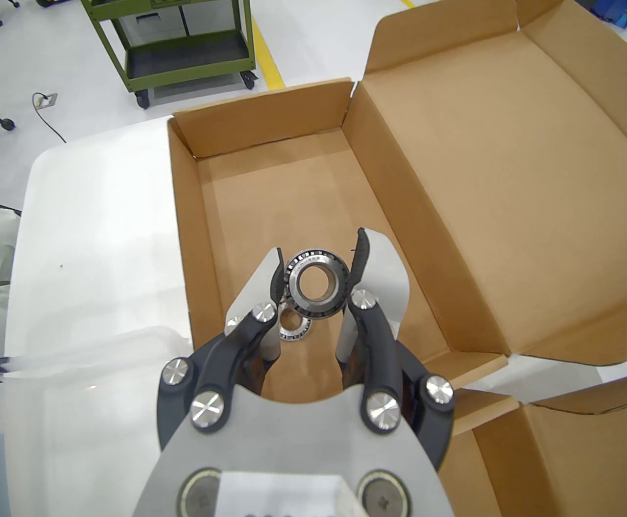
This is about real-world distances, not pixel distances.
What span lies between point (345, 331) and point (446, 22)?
32.9 centimetres

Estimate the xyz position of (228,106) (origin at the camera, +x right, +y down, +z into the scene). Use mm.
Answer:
(-82, -153, 243)

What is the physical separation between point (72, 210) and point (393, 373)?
1.251 ft

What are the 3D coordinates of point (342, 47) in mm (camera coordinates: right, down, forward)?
(230, -1224, 1337)

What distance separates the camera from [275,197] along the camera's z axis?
0.885ft

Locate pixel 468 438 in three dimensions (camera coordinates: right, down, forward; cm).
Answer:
(13.9, 15.9, 18.3)

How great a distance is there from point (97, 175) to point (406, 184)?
372 millimetres

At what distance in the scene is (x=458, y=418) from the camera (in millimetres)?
140

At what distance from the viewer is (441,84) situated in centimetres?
22.9

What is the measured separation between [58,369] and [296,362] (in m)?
0.23

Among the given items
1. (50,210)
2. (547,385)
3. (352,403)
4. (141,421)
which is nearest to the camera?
(352,403)

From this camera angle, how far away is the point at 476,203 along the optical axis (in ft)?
0.61

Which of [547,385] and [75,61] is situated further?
[75,61]

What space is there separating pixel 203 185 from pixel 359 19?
1.97 m

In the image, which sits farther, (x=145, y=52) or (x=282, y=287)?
(x=145, y=52)

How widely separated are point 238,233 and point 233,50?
1.35 metres

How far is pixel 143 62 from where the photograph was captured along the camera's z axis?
1091 mm

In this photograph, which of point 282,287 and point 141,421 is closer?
point 282,287

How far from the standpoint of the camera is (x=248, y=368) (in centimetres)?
7.8

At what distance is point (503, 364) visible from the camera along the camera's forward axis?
151 mm

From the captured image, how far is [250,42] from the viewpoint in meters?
1.05

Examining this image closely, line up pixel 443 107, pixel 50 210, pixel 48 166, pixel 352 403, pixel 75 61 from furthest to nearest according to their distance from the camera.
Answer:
pixel 75 61 > pixel 48 166 > pixel 50 210 > pixel 443 107 > pixel 352 403

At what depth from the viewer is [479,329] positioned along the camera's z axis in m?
0.17
